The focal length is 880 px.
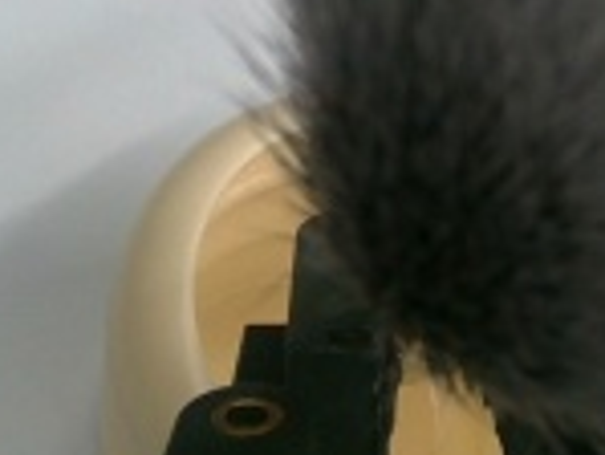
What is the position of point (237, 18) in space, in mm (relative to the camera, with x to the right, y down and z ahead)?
(-22, -71, 301)

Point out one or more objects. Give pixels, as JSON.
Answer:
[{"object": "bristles", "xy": [538, 83]}]

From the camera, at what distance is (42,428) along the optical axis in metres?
0.231

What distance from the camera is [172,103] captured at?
0.919ft

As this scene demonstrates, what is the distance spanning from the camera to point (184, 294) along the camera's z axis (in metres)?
0.149

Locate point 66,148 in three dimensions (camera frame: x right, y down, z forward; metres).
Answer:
(-0.069, -0.023, 0.266)

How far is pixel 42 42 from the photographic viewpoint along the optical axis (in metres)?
0.280

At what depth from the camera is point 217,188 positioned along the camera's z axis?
0.161 metres

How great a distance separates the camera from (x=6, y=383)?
9.21 inches

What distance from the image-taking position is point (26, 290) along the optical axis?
0.807ft

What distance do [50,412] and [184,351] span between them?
0.102m

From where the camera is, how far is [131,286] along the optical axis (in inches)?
6.06
